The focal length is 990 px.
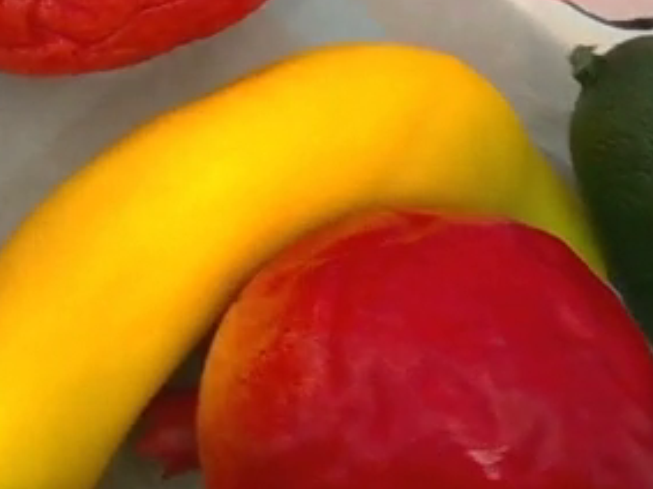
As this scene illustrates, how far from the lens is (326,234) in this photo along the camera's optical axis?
148 mm

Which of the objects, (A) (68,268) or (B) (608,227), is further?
(B) (608,227)

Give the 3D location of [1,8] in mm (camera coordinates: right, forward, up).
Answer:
(-42, 142, 31)

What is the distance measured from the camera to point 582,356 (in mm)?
133

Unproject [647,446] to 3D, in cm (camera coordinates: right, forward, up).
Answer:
(4.6, 13.4, -2.8)

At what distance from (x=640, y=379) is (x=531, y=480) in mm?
25

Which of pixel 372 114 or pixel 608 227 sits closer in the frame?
pixel 372 114

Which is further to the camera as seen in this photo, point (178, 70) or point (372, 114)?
point (178, 70)

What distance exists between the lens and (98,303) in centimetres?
14.4

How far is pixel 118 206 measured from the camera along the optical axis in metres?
0.15

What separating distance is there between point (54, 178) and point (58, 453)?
0.201 feet

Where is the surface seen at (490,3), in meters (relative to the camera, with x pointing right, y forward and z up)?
(0.034, 0.210, 0.049)

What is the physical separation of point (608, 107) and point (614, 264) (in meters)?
0.03

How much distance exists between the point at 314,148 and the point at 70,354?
0.05m

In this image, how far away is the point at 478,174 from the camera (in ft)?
0.53

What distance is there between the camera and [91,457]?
0.483 feet

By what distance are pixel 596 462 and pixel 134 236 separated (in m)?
0.07

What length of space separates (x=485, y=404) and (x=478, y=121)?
2.13 inches

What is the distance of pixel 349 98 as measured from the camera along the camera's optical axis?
15.6 cm

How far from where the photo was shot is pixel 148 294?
146mm

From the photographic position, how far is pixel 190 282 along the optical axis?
148 millimetres
